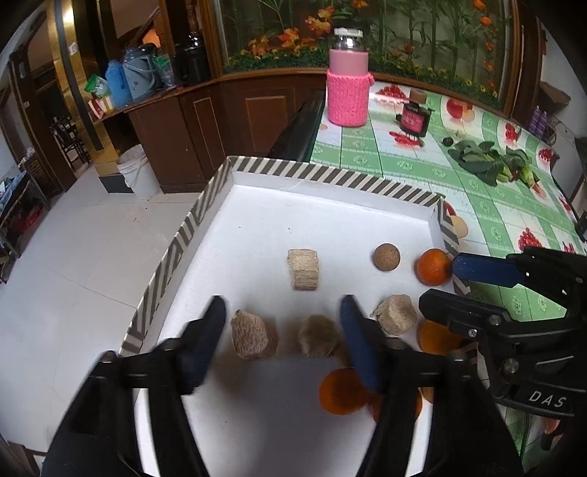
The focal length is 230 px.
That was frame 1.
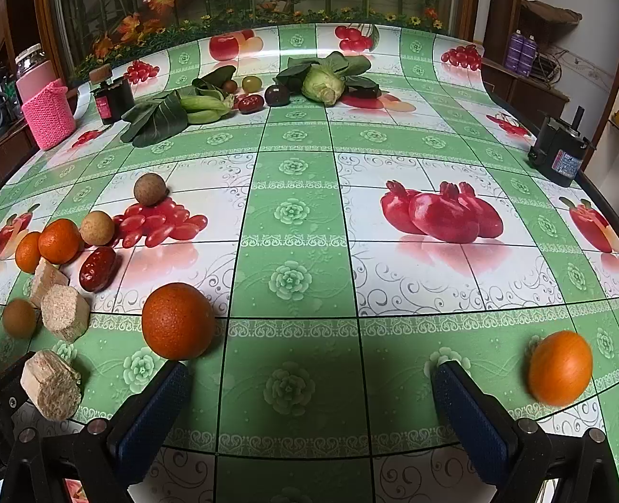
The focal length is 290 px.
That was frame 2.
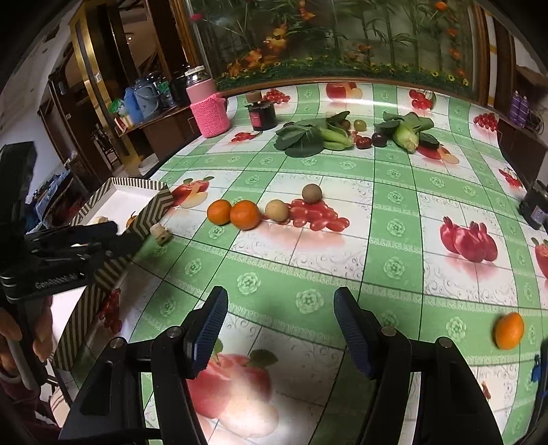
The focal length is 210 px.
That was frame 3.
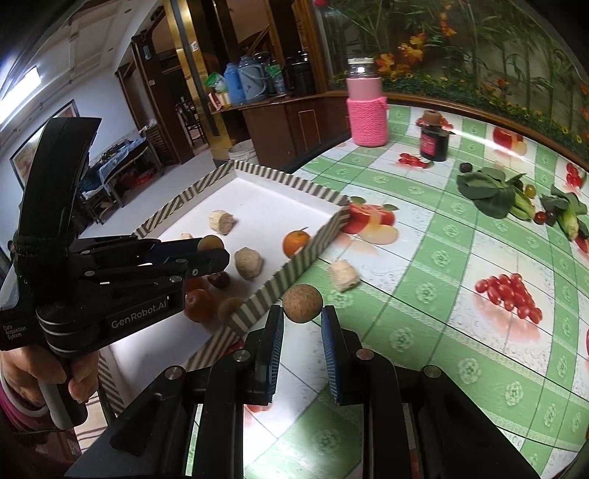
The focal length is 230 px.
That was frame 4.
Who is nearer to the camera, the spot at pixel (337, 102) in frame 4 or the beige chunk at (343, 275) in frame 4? The beige chunk at (343, 275) in frame 4.
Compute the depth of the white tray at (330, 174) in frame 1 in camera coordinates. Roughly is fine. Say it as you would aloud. Twenty centimetres.
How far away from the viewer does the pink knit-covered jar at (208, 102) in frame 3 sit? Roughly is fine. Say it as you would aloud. Thirty-nine centimetres.
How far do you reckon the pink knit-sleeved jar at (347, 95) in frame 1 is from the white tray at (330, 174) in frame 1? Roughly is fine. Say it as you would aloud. Twenty-two centimetres.
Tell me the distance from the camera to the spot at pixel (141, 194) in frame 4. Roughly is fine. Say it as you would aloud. Two hundred seventy centimetres.
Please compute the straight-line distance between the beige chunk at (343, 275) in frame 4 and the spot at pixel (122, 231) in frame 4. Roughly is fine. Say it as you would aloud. Two hundred eighty-five centimetres.
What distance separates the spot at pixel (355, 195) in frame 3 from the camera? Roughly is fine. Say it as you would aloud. Twenty-three centimetres.
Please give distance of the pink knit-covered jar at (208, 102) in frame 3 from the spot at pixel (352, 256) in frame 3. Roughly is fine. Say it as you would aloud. Forty-four centimetres.
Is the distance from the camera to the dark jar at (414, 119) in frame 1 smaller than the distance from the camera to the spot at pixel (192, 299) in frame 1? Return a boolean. False
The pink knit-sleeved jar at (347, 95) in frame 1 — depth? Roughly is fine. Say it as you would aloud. Thirty-one centimetres.
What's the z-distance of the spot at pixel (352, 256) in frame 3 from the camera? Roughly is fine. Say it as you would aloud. Eighteen centimetres.
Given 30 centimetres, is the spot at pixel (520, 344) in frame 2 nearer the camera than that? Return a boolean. True
